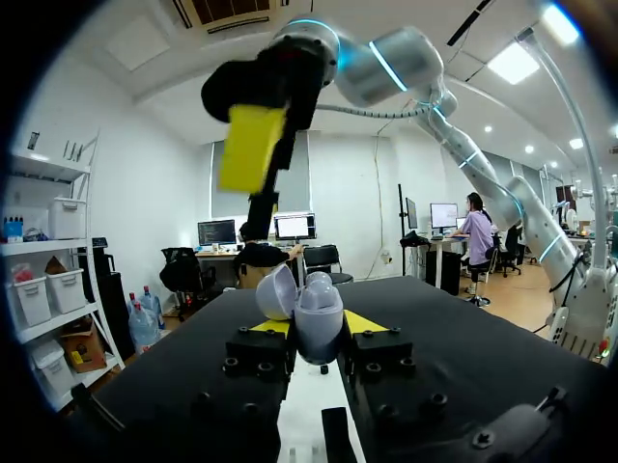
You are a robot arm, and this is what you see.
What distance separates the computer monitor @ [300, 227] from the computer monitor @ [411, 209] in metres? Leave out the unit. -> 1.456
